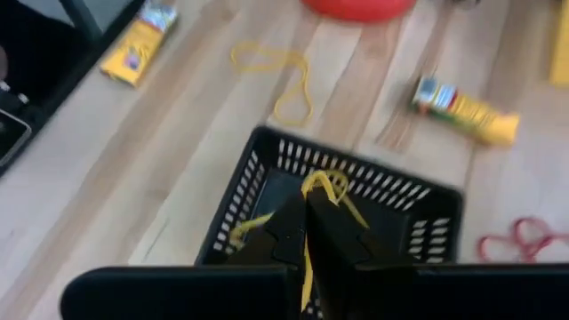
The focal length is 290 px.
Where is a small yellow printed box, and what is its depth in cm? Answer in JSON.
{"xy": [125, 65], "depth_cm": 27.6}
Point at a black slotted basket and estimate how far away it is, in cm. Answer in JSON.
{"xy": [410, 207], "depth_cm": 23.1}
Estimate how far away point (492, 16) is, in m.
0.321
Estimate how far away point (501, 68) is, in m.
0.298
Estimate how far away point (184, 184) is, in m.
0.254
